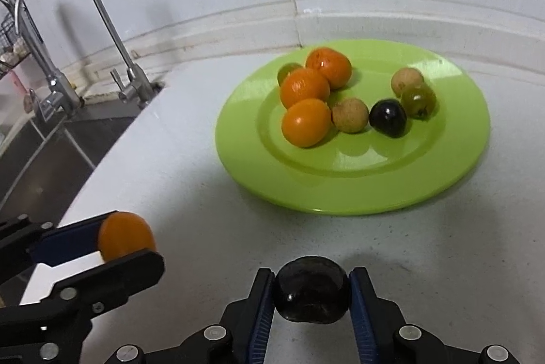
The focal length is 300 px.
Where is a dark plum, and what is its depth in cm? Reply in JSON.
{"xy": [311, 289], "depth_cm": 10.5}
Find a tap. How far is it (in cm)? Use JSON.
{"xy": [106, 17], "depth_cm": 26.5}
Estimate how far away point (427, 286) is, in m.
0.147
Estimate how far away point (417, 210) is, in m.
0.177
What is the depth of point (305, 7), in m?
0.306
